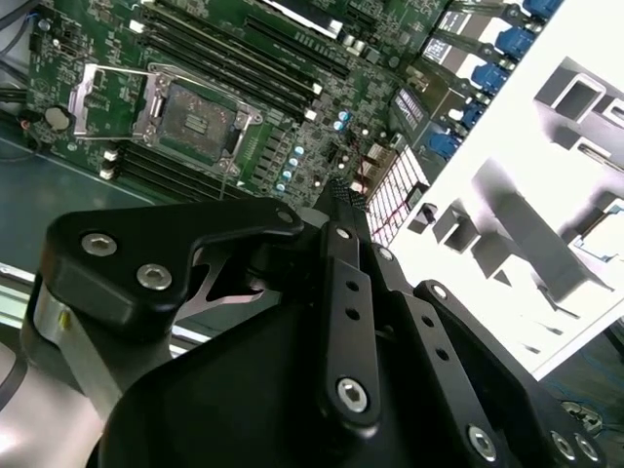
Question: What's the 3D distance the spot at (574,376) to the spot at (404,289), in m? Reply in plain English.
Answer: Straight-line distance, the spot at (574,376) to the spot at (404,289): 2.095 m.

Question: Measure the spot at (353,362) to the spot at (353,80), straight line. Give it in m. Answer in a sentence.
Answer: The spot at (353,80) lies at a distance from the spot at (353,362) of about 0.293 m.

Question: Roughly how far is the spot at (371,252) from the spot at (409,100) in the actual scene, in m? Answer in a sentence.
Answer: Going straight from the spot at (371,252) to the spot at (409,100) covers 0.195 m.

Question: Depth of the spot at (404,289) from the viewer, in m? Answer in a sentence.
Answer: Along the camera's viewing axis, the spot at (404,289) is 0.111 m out.

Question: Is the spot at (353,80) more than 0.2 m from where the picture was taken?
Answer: Yes

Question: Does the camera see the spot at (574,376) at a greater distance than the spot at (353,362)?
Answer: Yes

